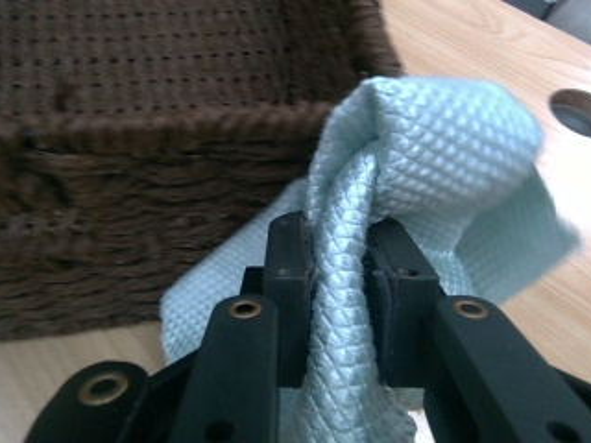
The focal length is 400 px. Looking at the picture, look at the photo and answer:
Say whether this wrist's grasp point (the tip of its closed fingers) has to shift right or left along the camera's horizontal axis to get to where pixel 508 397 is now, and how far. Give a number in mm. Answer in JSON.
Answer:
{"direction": "right", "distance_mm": 17}

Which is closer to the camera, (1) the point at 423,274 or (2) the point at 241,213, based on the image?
(1) the point at 423,274

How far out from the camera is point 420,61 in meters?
0.303

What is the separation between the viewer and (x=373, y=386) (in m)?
0.077

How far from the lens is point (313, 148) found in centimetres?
10.6

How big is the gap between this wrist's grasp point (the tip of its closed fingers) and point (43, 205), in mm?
83

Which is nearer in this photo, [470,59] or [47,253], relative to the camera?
[47,253]

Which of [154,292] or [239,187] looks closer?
[239,187]

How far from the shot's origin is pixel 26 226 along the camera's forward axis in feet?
0.398

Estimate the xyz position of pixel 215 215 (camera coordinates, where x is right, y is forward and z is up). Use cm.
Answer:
(-2.5, 12.5, 0.2)

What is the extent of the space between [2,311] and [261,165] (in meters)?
0.121

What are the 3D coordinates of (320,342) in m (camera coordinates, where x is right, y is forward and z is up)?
(0.005, 0.076, -0.023)

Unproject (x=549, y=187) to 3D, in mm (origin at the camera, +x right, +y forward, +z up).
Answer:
(157, 247, 21)

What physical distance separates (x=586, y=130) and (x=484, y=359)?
30.3 centimetres

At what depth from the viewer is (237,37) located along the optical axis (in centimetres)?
29.5

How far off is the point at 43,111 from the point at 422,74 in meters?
0.257

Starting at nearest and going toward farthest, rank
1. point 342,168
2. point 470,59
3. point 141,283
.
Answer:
point 342,168 < point 141,283 < point 470,59

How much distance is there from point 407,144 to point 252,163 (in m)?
0.053

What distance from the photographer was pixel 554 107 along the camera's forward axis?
292 mm

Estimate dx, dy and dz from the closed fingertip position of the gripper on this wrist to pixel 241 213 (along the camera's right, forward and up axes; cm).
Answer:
(-2.6, 1.4, 0.9)

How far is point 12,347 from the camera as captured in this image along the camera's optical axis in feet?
0.581

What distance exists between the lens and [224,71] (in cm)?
27.5

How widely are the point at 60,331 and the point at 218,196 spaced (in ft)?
0.371

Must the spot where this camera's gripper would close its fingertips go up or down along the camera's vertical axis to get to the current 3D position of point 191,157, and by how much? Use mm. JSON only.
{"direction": "up", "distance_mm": 24}

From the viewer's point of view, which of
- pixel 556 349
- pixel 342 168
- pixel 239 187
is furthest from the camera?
pixel 556 349

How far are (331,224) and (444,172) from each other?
2.7cm

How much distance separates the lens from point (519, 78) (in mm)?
302
